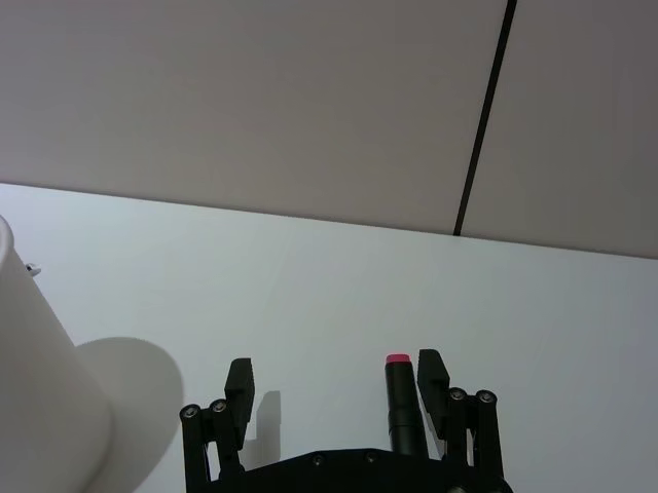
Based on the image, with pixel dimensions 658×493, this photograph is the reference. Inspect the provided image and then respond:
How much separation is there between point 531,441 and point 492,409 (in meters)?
0.088

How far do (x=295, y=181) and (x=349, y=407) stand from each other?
15.7cm

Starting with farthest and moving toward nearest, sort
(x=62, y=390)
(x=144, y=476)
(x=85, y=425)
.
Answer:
1. (x=144, y=476)
2. (x=85, y=425)
3. (x=62, y=390)

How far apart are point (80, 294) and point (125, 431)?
0.112 meters

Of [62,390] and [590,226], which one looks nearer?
[62,390]

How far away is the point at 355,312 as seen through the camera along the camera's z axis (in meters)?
0.256

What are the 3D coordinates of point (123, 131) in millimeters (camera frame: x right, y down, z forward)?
(-148, -85, 295)

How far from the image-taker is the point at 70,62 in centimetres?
26.4

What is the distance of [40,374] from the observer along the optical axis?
13.8 cm

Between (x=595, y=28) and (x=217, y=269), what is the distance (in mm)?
255

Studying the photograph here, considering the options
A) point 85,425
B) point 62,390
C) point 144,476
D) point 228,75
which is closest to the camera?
point 62,390

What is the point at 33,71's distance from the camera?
0.275 metres

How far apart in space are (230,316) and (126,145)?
0.515ft

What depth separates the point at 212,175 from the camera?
30.6 cm

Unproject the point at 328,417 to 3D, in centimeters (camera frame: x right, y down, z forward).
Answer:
(0.1, 9.0, 21.3)

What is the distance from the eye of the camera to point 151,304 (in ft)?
0.883

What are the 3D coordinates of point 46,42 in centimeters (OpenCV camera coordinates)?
(-17.9, -13.1, 25.7)

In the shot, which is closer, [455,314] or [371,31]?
[371,31]

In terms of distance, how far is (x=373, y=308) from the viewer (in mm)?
257

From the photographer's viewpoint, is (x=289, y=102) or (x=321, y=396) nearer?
(x=321, y=396)

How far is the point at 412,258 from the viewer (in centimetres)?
28.2

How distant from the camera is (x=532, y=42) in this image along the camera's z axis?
0.649 feet

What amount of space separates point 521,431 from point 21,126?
1.320ft
